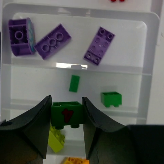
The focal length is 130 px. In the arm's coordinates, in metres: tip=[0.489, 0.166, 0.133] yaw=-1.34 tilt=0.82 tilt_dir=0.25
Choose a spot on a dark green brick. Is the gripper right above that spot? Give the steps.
Dark green brick: at (67, 115)
Where the gripper would land: (67, 98)
Gap right in the picture ≈ 0.002 m
Gap up in the picture ≈ -0.012 m
Picture right, in the arm's axes = (cos(yaw), sin(yaw)) = (cos(-1.34), sin(-1.34)) = (0.229, -0.973)
Picture up, in the arm's axes = (-sin(yaw), cos(yaw)) = (0.973, 0.229)
Move = gap right × picture right + gap up × picture up = 0.002 × (0.229, -0.973) + (-0.012) × (0.973, 0.229) = (-0.011, -0.005) m
Target = tip + move = (0.489, 0.166) + (-0.011, -0.005) = (0.478, 0.161) m
Length of the move = √((-0.011)² + (-0.005)²) = 0.012 m
Lined up (within 0.02 m)? 0.012 < 0.02, so yes
